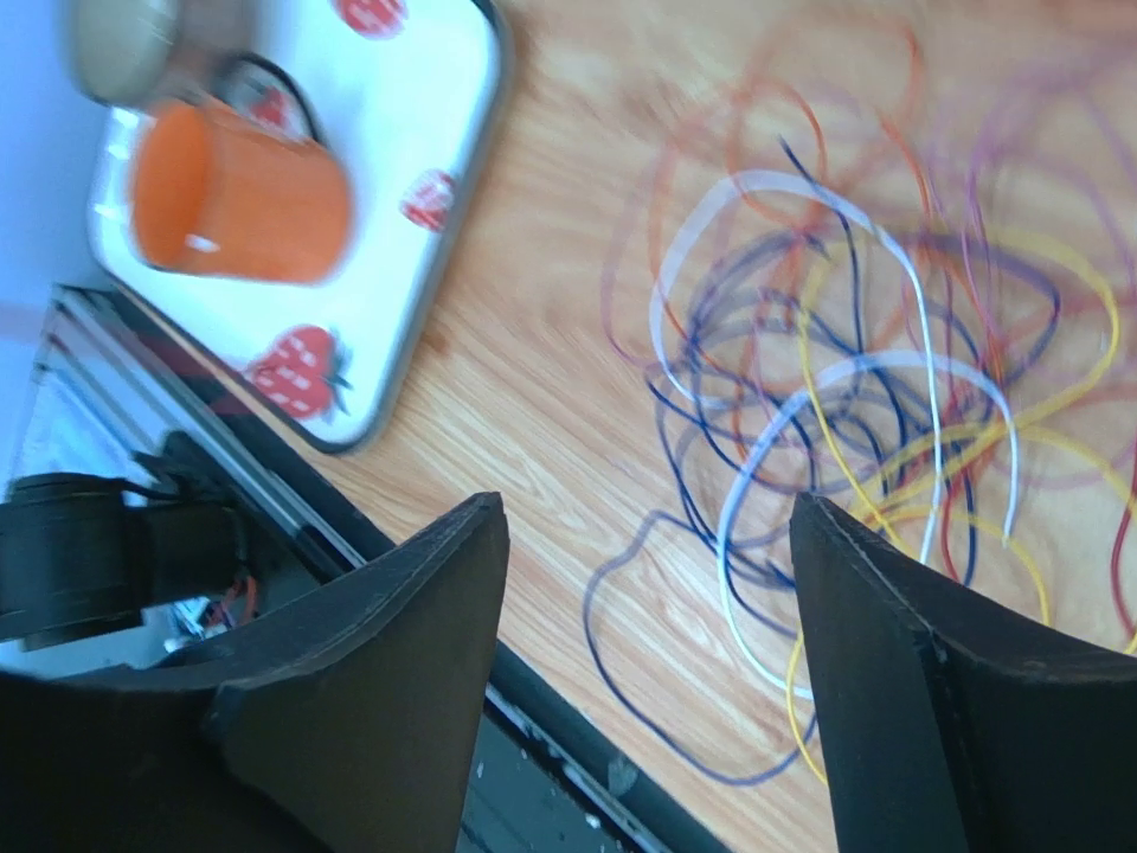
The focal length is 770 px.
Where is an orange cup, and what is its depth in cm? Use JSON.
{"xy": [239, 191], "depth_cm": 38.1}
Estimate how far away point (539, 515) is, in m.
0.384
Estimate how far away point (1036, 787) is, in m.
0.057
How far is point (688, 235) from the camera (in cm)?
34.2
